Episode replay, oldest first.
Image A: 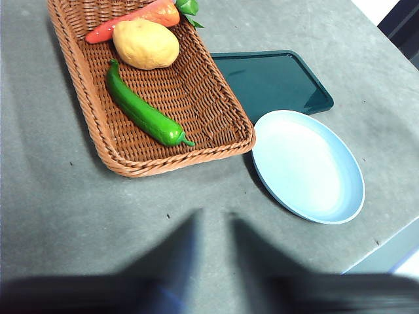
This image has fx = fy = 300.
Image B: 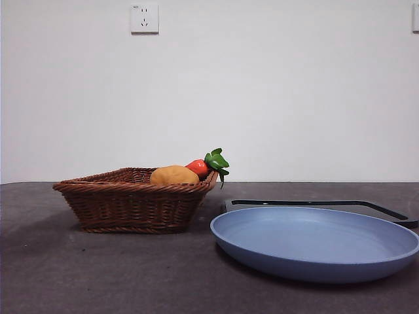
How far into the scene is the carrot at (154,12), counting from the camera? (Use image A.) 16.7 inches
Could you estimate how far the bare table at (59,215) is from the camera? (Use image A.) 11.7 inches
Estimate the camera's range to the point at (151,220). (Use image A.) 13.0 inches
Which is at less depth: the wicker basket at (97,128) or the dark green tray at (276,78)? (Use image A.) the wicker basket
